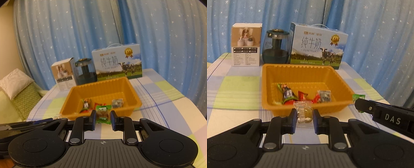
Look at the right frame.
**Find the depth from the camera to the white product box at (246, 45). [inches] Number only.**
17.1

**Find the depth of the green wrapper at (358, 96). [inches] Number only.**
7.8

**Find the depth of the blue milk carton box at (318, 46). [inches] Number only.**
21.4

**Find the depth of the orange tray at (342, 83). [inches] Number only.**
16.0

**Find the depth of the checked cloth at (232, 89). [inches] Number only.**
13.5

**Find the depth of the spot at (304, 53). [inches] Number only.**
21.3

